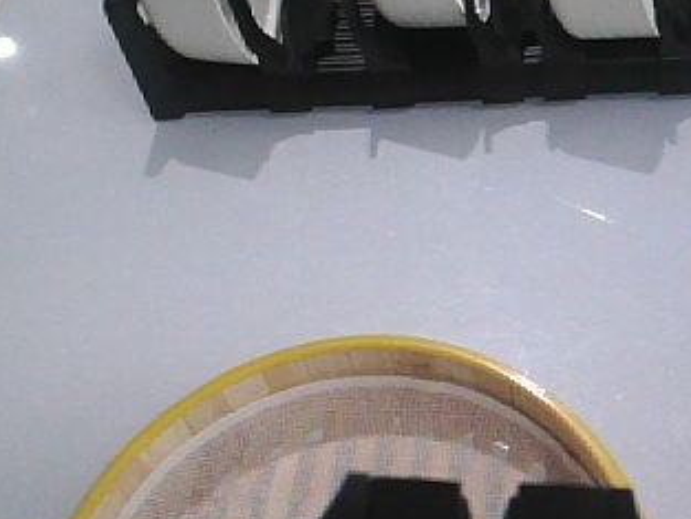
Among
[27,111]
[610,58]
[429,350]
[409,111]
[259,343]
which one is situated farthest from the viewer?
[27,111]

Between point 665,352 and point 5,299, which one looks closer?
point 665,352

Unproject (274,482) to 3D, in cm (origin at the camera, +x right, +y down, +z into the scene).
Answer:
(-2.9, 9.1, 44.5)

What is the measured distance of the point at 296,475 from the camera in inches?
17.50

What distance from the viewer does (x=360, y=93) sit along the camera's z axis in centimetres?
59.8

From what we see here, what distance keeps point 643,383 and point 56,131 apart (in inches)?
14.04

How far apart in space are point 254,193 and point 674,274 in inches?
8.72

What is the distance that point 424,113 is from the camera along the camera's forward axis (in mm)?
594

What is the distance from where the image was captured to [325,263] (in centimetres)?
54.2

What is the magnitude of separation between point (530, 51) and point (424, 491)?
49.6cm

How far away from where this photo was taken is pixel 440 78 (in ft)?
1.912

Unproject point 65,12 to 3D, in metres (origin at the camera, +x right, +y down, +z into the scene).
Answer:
(-0.167, -0.148, 0.696)

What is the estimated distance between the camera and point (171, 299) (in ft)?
1.793

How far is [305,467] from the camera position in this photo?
0.446 meters

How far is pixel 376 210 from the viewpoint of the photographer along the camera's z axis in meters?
0.557

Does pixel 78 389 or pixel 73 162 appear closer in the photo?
pixel 78 389

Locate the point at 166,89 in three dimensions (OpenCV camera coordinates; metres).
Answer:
(-0.095, -0.091, 0.611)

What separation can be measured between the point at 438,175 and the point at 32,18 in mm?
288

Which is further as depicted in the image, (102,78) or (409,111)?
(102,78)

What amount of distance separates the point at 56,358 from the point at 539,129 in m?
0.268

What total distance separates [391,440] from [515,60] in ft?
0.757

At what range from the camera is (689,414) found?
1.484 feet

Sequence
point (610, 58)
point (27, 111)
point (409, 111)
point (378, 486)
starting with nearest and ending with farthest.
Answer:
point (378, 486) → point (610, 58) → point (409, 111) → point (27, 111)
